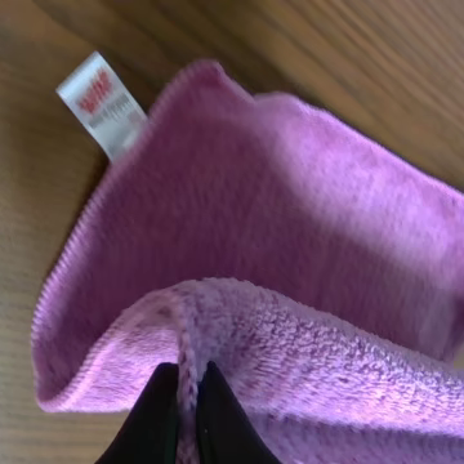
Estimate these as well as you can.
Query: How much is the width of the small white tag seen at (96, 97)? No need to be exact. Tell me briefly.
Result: 21mm
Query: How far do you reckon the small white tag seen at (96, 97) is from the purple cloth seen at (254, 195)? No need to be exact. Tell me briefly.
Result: Roughly 83mm.
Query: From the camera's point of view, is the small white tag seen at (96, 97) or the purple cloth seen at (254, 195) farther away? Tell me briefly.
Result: My answer is the purple cloth.
